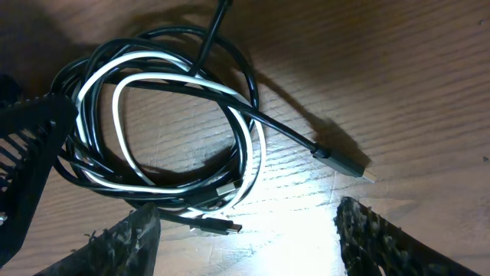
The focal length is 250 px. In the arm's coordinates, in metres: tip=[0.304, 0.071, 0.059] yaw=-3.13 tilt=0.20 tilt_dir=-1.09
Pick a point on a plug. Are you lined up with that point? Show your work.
Plug: pixel (345, 162)
Going straight down, the gripper lands at: (252, 168)
Gap right in the picture ≈ 0.055 m
Gap up in the picture ≈ 0.006 m
Picture right, in the arm's axes = (cos(yaw), sin(yaw)) = (cos(-3.13), sin(-3.13)) = (-1.000, -0.012)
Picture up, in the arm's axes = (-sin(yaw), cos(yaw)) = (0.012, -1.000)
Move = gap right · picture right + gap up · picture up = 0.055 · (-1.000, -0.012) + 0.006 · (0.012, -1.000) = (-0.055, -0.007) m
New position = tip + move = (0.304, 0.071) + (-0.055, -0.007) = (0.249, 0.064) m
Length of the move = √((-0.055)² + (-0.007)²) = 0.055 m
Lined up (within 0.02 m)? 0.055 ≥ 0.02, so no
